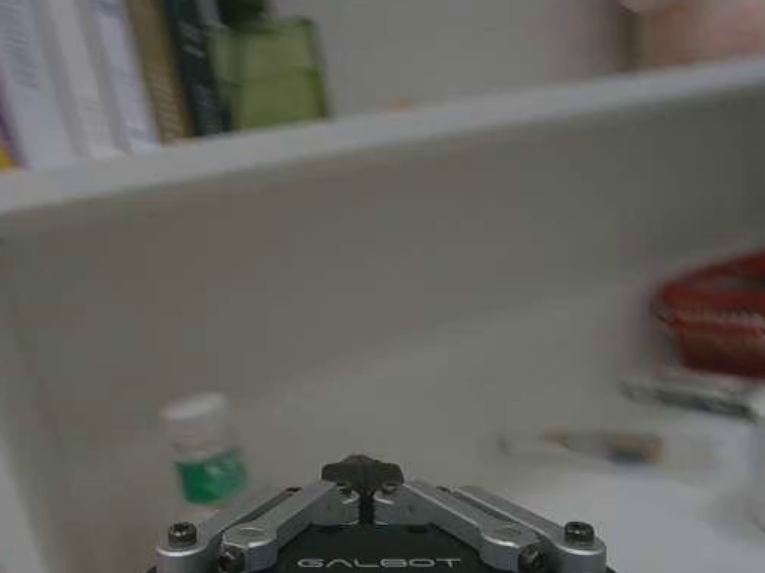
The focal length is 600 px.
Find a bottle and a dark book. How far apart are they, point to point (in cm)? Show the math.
Bottle: at (201, 433), depth: about 34.8 cm
Dark book: at (178, 0), depth: about 33.7 cm
Gap across the image: about 24.9 cm
Depth gap = 34.8 - 33.7 = 1.1 cm
Straight-line distance = sqrt(gap across the image^2 + depth gap^2) = sqrt(24.9^2 + 1.1^2) = 24.9 cm
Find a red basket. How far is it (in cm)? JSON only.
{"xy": [735, 314], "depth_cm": 67.2}
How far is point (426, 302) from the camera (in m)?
0.650
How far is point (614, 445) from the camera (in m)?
0.591
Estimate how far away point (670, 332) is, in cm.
80.1
